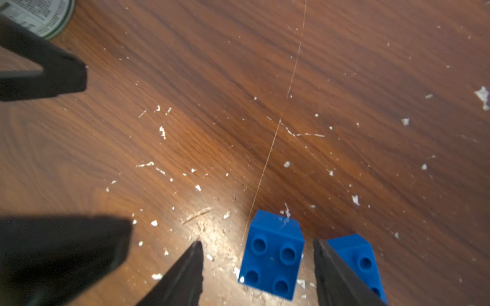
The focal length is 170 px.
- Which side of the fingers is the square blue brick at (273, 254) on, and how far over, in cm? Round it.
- Right: 1 cm.
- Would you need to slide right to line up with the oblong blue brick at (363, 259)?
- Yes.
